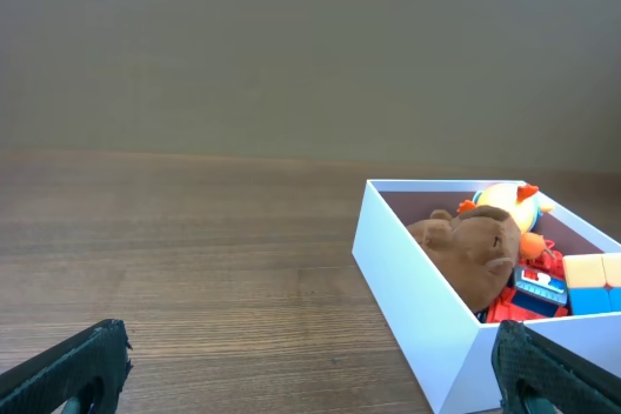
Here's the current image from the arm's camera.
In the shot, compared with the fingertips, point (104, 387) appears lower.
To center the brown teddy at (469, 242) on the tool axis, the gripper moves 0.126 m right and 0.090 m down.
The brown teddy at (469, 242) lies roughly 0.244 m from the fingertips.
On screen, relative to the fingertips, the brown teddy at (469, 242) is higher.
